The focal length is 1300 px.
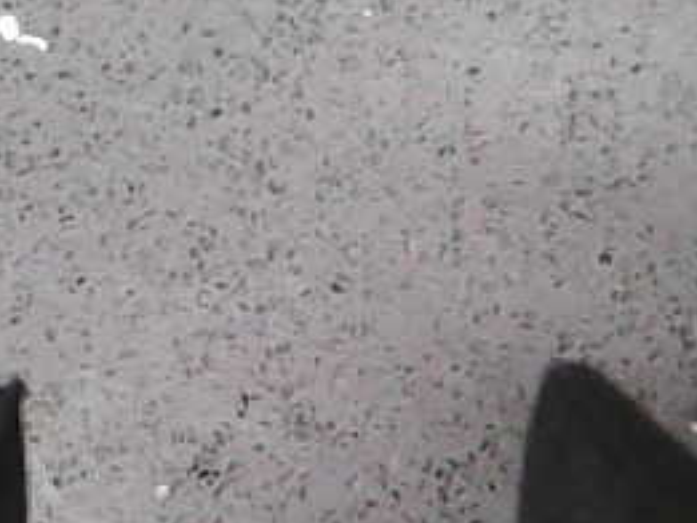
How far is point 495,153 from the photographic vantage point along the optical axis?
280mm

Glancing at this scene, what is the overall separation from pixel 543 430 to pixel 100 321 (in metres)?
0.186

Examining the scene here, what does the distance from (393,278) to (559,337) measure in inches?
1.40

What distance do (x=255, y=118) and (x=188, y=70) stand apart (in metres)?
0.019

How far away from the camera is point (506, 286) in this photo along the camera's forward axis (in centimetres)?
27.5

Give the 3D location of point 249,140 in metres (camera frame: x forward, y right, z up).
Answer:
(0.286, -0.022, 0.027)

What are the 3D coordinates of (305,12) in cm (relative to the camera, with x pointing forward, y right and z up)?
(29.0, -1.0, 5.6)

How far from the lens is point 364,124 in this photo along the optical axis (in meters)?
0.284

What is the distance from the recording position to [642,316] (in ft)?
0.891

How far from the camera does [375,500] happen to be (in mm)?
270

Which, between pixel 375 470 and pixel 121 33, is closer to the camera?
pixel 375 470

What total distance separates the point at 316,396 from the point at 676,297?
0.076 metres

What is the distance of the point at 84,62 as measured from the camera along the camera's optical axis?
0.293 m

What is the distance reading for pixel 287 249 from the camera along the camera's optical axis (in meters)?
0.281

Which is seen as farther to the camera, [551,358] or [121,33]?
[121,33]

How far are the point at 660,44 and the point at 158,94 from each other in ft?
0.362

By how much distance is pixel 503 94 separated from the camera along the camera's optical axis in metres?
0.283

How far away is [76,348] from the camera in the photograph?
28.1 cm

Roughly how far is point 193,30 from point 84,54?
0.085 feet

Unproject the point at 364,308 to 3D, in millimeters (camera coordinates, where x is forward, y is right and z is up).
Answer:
(277, 3, -10)
